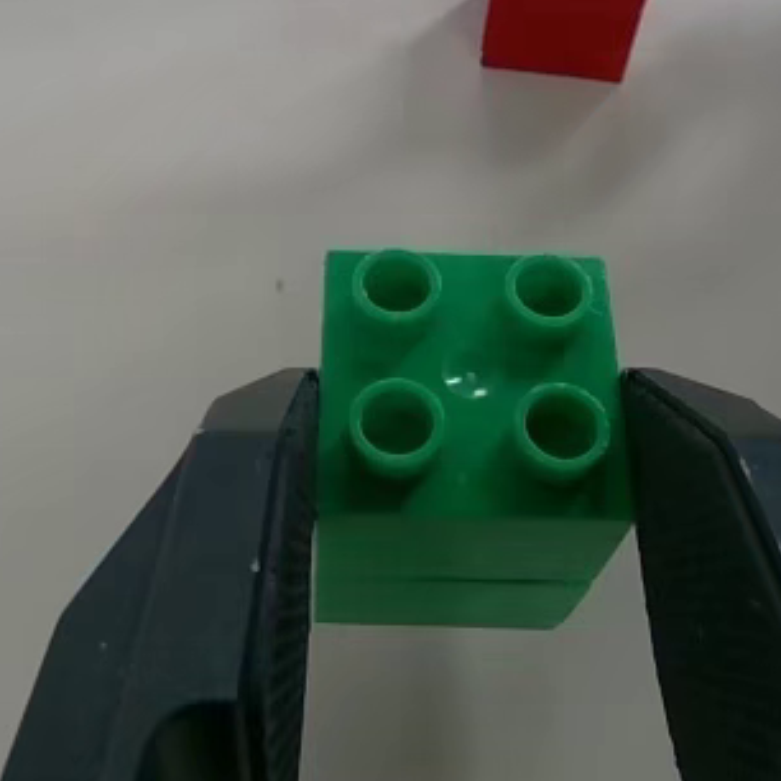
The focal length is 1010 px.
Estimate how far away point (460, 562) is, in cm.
10.4
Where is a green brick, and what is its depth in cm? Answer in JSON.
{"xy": [483, 465], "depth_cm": 9.6}
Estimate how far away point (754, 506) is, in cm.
7.0
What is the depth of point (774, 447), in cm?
7.5
